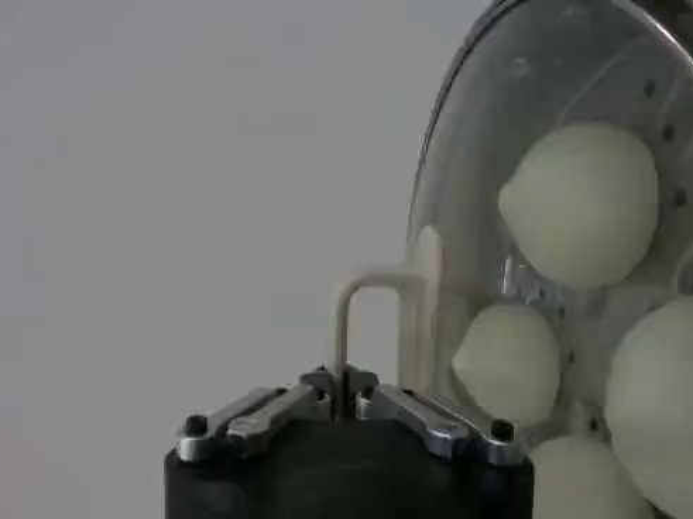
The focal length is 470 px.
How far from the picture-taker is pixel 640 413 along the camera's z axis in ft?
0.479

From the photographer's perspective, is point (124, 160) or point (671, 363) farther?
point (124, 160)

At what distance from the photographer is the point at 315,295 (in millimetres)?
494

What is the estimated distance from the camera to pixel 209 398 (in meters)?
0.492

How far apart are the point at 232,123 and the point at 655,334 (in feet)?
1.351

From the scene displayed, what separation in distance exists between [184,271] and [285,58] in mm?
241

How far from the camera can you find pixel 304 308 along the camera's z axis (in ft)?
1.621

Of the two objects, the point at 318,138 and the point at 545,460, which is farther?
the point at 318,138

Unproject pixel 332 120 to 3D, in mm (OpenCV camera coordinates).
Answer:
(-15, -142, 476)

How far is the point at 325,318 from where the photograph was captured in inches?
19.60

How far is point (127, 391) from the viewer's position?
0.480 metres

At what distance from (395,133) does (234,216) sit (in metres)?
0.187

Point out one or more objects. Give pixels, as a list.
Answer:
- cover (472, 184)
- handle (417, 318)

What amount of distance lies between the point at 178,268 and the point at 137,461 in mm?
219

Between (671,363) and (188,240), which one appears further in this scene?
(188,240)

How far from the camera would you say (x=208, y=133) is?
0.463m

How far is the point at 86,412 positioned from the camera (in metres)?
0.476

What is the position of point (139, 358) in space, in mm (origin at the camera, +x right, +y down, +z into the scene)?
(-220, 105, 477)
